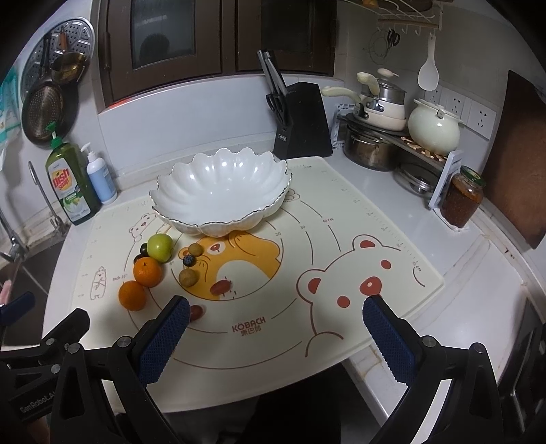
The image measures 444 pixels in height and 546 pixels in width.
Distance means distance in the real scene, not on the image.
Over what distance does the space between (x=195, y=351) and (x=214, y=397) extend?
2.54 inches

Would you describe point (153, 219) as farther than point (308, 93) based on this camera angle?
No

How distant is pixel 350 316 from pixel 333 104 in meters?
0.605

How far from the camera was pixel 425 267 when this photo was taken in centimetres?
31.9

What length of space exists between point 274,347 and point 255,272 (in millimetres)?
120

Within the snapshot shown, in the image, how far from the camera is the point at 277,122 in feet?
1.824

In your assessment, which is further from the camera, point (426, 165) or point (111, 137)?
point (426, 165)

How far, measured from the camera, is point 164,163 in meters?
0.523

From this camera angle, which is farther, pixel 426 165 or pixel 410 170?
pixel 426 165

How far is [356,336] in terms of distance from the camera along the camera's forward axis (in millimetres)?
241

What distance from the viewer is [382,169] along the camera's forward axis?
57.2 cm

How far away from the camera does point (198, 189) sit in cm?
46.4

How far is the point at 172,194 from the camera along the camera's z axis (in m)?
0.420

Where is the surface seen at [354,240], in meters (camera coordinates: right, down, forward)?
(0.143, 0.011, 0.366)

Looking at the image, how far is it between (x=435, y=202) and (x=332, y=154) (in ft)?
1.210

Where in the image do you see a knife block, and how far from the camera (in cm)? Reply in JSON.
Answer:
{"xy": [302, 119], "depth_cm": 49.8}

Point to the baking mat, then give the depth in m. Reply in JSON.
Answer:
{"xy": [341, 218], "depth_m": 0.410}

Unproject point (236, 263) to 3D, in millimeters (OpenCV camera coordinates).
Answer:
(-62, 46, 329)

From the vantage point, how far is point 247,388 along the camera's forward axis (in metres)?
0.197
